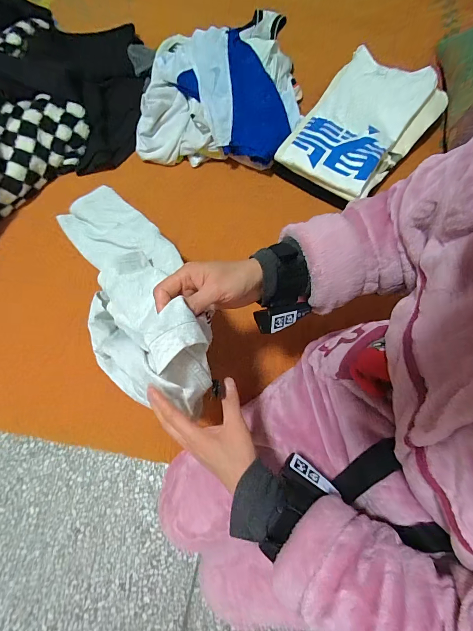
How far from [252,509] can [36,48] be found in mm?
970

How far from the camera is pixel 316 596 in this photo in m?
0.257

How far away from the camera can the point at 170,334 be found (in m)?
0.280

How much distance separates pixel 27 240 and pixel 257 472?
611 mm

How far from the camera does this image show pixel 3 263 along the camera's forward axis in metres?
0.604

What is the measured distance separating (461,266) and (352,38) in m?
1.203

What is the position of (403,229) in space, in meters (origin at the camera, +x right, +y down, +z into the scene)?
(0.170, -0.087, 0.332)

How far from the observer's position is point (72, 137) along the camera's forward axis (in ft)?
2.268

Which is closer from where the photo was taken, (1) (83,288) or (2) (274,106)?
(1) (83,288)

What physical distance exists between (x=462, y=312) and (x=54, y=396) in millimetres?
595

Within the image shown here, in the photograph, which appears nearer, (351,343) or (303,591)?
(303,591)

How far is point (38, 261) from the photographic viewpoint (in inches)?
24.52

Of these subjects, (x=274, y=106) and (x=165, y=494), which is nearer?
(x=165, y=494)

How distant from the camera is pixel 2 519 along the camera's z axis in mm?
907

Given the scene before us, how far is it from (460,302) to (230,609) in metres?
0.517

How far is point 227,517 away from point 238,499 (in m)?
0.154

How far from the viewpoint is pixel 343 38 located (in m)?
1.061

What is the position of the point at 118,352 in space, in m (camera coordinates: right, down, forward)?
(-0.173, 0.055, 0.480)

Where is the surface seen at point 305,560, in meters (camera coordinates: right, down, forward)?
(0.057, 0.201, 0.269)

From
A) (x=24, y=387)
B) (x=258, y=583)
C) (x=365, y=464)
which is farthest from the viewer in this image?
(x=24, y=387)

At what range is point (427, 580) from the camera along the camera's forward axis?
0.251 metres

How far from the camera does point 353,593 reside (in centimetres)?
25.1

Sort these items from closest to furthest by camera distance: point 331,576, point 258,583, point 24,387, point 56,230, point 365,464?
point 331,576 → point 365,464 → point 258,583 → point 24,387 → point 56,230
